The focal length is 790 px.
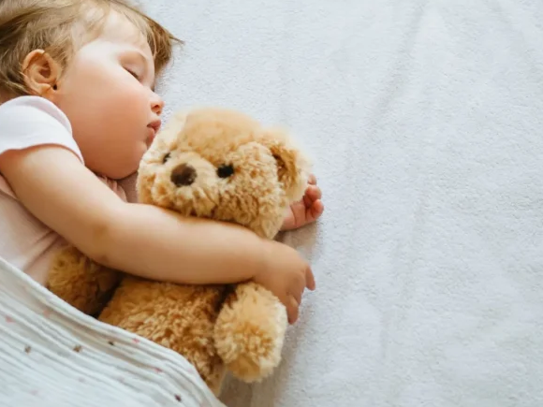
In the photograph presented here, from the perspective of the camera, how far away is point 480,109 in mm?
1066

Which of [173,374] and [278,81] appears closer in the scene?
[173,374]

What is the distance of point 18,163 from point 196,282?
0.25 meters

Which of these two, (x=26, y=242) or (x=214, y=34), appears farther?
(x=214, y=34)

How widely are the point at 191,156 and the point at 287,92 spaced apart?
1.04ft

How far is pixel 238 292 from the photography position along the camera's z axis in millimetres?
840

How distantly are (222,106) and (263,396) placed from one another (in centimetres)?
42

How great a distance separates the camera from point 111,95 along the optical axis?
983 mm

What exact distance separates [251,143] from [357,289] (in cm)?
24

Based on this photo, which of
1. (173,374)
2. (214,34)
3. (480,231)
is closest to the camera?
(173,374)

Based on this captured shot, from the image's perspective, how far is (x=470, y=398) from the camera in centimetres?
87

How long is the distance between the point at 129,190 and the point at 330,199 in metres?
0.27

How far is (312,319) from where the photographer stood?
0.93 metres

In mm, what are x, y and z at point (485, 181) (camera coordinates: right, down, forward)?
(268, -27, 1011)

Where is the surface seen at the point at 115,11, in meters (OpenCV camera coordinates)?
(-0.22, -0.27, 1.08)

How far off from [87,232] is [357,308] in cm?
32

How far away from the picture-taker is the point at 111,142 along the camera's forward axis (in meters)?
0.98

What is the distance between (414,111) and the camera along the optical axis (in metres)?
1.07

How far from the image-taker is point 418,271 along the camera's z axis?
0.95m

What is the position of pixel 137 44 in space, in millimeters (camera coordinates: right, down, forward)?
(-182, -216, 1056)

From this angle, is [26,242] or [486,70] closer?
[26,242]

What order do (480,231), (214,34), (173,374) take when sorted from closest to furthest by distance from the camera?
(173,374) < (480,231) < (214,34)

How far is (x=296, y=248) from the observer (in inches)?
38.6
